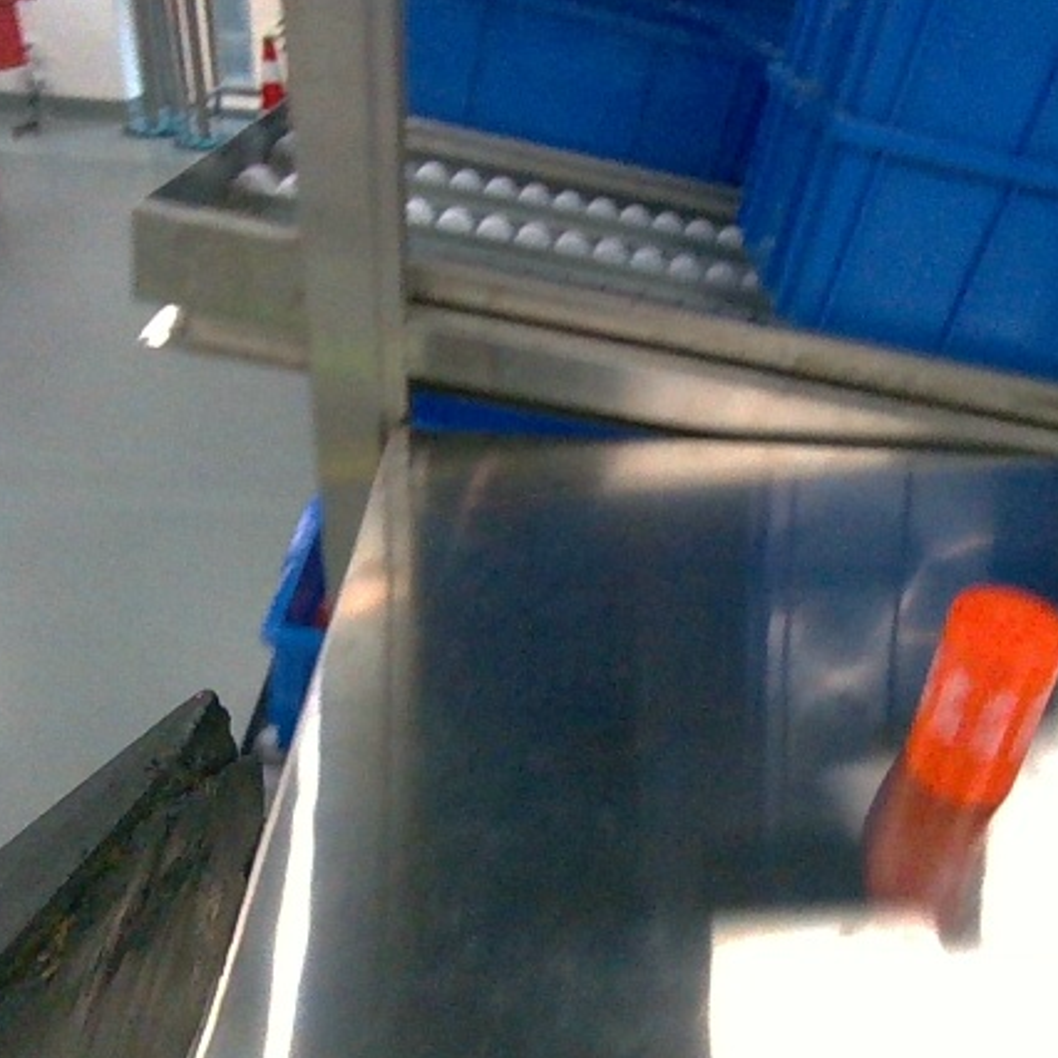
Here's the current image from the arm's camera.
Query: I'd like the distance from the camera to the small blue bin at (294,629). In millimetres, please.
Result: Approximately 939 millimetres
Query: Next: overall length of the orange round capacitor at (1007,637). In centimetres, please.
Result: Approximately 9.6 centimetres
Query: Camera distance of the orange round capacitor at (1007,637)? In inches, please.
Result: Approximately 15.8 inches
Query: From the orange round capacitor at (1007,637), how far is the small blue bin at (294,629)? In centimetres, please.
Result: Approximately 69.6 centimetres
